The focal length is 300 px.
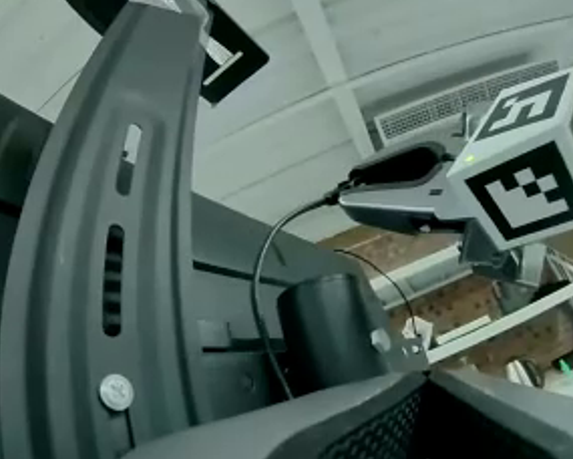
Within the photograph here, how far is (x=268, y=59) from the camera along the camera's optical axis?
389mm

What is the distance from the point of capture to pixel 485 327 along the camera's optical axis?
3.786 feet

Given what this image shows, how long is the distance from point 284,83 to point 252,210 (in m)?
1.21

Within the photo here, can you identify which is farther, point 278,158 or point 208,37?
point 278,158

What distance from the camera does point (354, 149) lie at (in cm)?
223.5

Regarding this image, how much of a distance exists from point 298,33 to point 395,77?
0.69 metres

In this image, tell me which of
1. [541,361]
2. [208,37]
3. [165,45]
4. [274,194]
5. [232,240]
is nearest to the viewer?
[165,45]

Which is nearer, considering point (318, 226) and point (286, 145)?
point (286, 145)

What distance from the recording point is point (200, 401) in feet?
0.41

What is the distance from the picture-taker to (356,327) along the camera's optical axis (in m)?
0.15

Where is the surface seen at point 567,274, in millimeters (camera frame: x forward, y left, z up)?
(1394, -1783, -331)

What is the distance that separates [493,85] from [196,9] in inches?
76.71

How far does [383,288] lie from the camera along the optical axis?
1.74 metres

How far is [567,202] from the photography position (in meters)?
0.10

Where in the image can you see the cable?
(256, 272)

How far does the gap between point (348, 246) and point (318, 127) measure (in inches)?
39.11

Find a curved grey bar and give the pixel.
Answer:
(103, 280)

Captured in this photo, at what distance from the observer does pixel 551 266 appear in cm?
156.2

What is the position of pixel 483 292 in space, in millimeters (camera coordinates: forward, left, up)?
(1767, -1314, -466)
